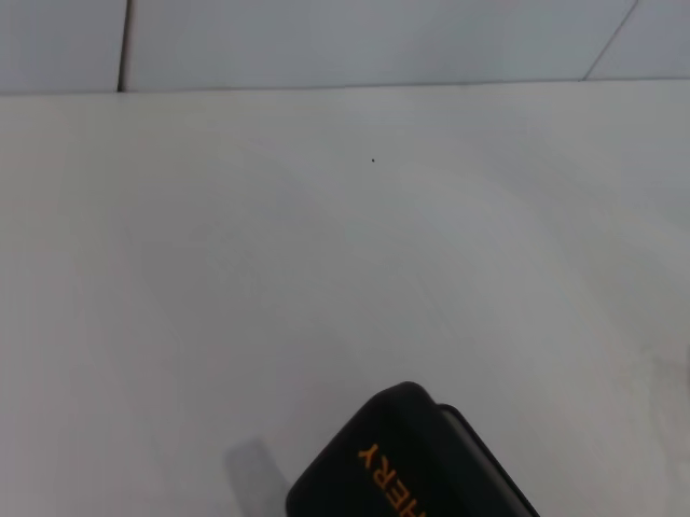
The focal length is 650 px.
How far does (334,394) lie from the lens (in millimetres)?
280

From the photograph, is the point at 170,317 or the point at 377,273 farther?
the point at 377,273

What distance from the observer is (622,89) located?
1.918 feet

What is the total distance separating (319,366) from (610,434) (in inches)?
5.70

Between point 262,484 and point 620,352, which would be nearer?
point 262,484

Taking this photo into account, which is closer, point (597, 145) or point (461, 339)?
point (461, 339)

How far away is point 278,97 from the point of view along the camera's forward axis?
0.412m

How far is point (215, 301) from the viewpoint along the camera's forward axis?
0.293 meters

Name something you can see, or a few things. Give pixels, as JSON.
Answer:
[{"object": "lid", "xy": [415, 464]}]

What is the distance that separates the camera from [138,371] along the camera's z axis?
0.259 metres

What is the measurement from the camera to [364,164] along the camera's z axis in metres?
0.395

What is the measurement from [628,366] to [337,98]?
0.785 ft

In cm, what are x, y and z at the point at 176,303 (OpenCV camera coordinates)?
(-7.0, 1.8, 28.6)

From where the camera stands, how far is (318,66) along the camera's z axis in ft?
1.386

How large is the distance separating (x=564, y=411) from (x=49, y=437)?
0.737ft

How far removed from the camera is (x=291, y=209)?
34.8 cm

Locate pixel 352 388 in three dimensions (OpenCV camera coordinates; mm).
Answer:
(6, 55, 285)

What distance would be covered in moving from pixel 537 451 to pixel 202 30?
27.7 centimetres
